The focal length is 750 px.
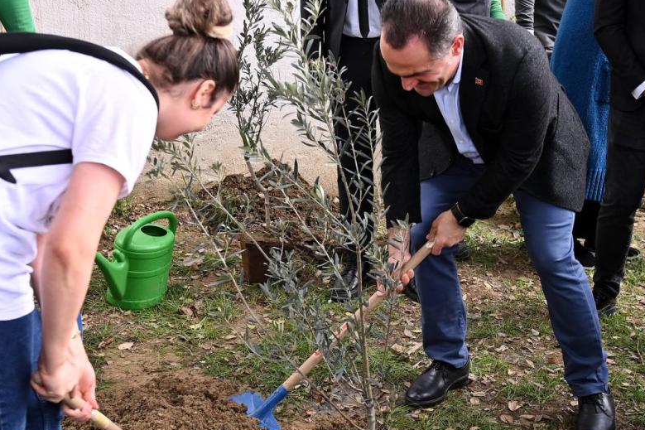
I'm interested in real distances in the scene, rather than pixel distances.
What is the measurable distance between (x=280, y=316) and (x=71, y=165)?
2.57 meters

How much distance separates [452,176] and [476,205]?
0.35 m

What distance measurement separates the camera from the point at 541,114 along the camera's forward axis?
2.84 metres

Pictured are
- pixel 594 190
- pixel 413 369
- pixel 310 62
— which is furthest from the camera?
pixel 594 190

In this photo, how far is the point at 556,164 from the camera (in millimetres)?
3017

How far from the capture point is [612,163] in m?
3.95

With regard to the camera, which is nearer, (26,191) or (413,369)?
(26,191)

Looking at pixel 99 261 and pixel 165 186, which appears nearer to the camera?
pixel 99 261

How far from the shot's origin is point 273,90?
2.36 meters

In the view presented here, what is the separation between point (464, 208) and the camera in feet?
9.83

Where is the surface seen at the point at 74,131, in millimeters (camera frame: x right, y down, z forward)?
(-535, -180, 1636)

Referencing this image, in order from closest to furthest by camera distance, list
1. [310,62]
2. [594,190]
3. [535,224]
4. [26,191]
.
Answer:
[26,191], [310,62], [535,224], [594,190]

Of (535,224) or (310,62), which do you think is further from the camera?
(535,224)

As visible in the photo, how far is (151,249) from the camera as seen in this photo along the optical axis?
4.07 metres

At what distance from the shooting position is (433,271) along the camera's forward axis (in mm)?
3351

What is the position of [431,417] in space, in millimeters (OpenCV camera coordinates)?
(487, 899, 3316)

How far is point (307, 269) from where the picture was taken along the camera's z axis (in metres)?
4.56

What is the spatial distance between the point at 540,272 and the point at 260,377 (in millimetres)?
1399

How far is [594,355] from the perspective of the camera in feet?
10.4

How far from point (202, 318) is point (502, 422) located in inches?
69.1

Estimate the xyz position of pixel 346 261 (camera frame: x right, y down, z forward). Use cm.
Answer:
(14, 28, 450)

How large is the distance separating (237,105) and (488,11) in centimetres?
191

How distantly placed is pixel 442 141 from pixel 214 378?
60.4 inches
